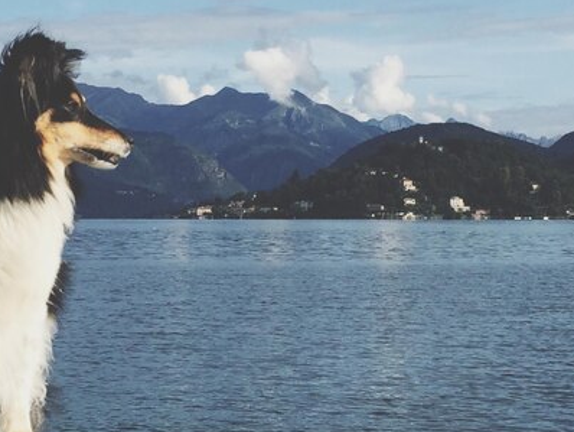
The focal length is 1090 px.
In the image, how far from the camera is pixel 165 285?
7725 centimetres

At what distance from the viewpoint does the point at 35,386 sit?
668 centimetres

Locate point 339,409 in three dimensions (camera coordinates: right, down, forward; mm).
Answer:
(1385, 5109, 29113)

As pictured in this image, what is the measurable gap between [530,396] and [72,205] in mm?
27340

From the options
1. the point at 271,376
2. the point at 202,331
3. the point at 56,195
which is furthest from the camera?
the point at 202,331

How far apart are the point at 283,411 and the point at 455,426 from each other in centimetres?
455

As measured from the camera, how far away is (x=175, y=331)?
47.6m

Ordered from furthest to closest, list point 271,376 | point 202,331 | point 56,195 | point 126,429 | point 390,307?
point 390,307 → point 202,331 → point 271,376 → point 126,429 → point 56,195

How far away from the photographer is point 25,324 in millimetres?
6111

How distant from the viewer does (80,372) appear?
115 feet

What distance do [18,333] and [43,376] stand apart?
779mm

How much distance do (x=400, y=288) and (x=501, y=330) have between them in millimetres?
26609

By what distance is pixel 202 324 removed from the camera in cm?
5064

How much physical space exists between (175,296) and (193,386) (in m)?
34.6

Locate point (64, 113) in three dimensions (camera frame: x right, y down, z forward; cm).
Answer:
(-124, -57, 603)

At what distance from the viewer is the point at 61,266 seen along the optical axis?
21.4 feet

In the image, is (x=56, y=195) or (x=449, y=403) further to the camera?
(x=449, y=403)

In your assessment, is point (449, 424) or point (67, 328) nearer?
point (449, 424)

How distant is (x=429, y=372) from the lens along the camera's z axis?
120ft

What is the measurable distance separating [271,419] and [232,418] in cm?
99

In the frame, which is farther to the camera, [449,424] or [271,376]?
[271,376]

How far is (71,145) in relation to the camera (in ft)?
19.9

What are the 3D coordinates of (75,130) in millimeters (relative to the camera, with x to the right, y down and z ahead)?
(-1183, -476, 6056)
